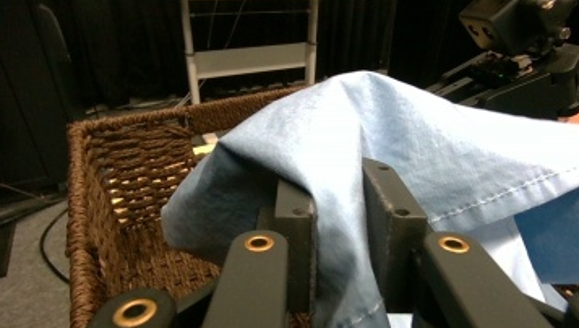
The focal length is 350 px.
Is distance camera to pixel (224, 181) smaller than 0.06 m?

no

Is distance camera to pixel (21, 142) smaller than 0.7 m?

no

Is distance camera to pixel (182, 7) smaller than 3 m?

yes

